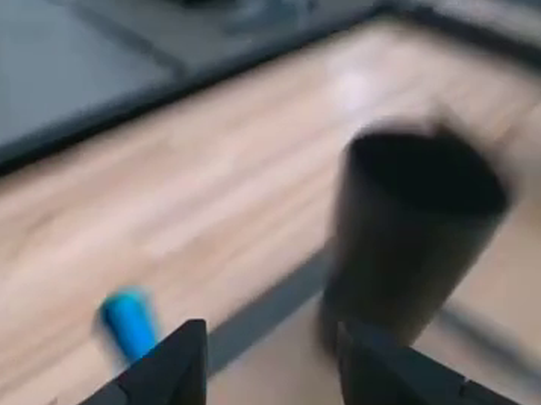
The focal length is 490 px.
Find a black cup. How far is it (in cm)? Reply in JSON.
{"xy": [425, 196], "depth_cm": 26.2}
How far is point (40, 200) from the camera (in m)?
0.386
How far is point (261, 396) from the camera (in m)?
0.282
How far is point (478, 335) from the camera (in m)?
0.320
